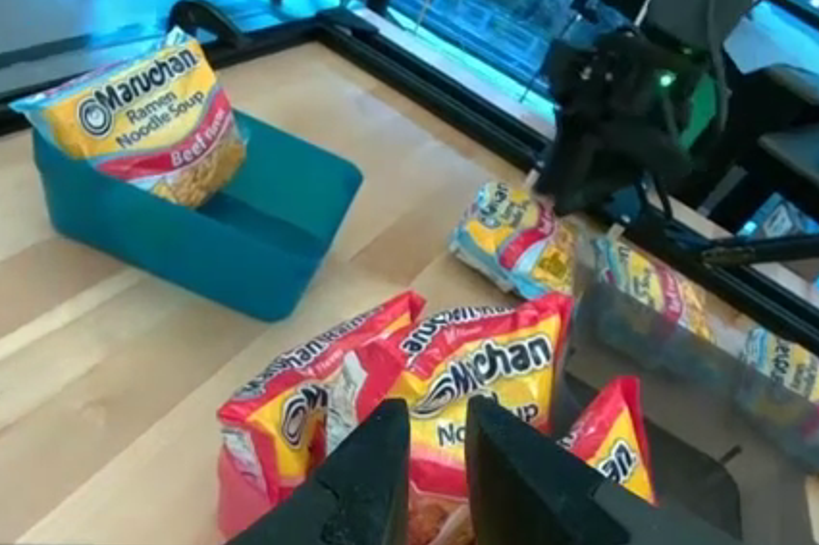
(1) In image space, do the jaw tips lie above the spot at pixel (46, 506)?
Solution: Yes.
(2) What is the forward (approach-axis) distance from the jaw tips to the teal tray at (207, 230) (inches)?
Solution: Around 10.3 in.
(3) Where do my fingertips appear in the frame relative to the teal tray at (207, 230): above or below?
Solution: Below.
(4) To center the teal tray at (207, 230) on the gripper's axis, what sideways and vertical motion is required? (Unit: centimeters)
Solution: Left 10.9 cm, down 2.3 cm.
